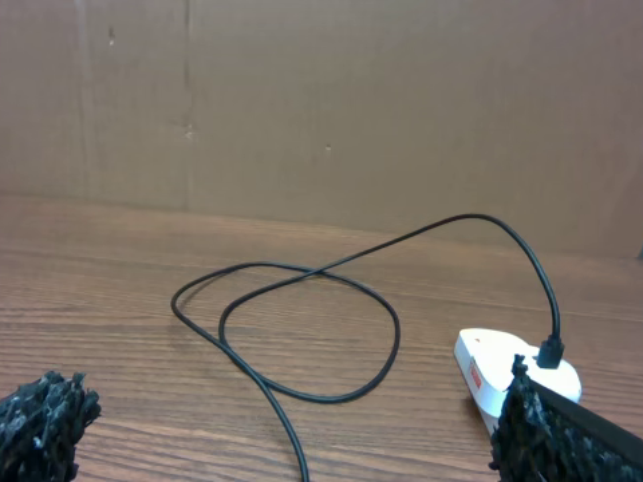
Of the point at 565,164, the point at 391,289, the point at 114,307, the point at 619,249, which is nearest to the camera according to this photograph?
the point at 114,307

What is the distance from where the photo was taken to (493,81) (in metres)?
0.559

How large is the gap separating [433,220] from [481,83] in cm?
18.9

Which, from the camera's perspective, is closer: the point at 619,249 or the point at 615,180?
the point at 615,180

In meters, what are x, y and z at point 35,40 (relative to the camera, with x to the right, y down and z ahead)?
(-0.371, -0.260, 0.536)

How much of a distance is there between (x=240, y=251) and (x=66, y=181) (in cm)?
29.8

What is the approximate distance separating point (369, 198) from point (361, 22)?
227 mm

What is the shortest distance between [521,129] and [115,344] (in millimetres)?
544

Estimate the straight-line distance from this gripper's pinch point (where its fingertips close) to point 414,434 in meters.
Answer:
0.257

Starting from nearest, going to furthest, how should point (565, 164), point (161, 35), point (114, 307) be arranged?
point (114, 307) < point (161, 35) < point (565, 164)

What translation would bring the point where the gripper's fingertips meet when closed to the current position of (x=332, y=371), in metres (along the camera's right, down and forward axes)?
(0.015, 0.075, 0.271)

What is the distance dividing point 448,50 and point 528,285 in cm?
30.5

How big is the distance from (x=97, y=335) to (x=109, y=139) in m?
0.330

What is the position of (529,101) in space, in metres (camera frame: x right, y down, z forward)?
(0.265, -0.179, 0.569)

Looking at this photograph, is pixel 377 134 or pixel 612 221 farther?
pixel 612 221

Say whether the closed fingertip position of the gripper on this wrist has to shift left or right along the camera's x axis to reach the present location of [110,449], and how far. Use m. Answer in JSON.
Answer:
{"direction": "left", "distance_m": 0.131}

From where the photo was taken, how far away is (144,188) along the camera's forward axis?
0.615 m

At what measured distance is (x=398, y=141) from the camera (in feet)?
1.933

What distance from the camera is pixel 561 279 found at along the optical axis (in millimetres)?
565

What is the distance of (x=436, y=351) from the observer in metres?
0.406

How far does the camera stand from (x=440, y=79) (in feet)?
1.833

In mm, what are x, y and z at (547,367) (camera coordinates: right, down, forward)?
(154, 87, 307)

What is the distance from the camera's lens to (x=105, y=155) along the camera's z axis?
1.956 feet

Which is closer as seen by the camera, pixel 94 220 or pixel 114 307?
pixel 114 307

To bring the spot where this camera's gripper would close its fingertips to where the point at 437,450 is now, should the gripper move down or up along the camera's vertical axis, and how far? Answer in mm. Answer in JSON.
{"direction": "down", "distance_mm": 112}

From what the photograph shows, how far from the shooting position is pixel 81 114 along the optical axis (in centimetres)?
57.3

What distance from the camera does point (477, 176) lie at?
0.608m
